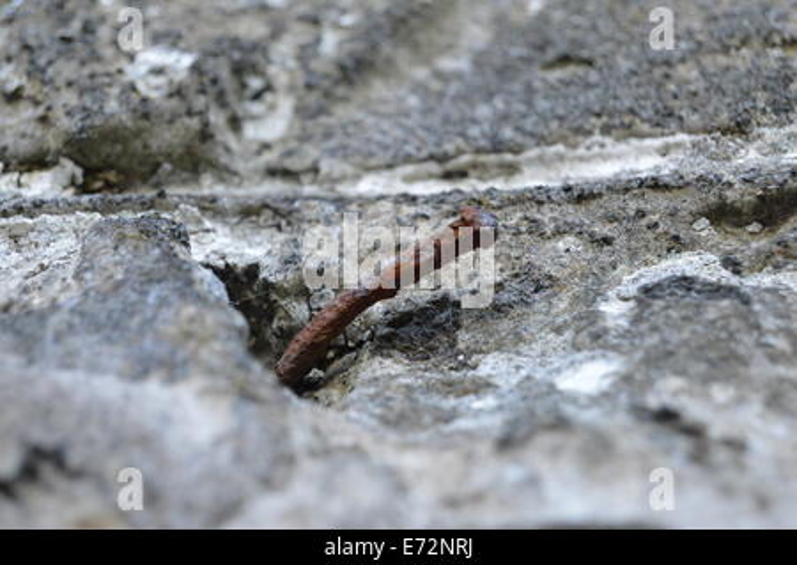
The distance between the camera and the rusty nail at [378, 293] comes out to 18.4 cm.
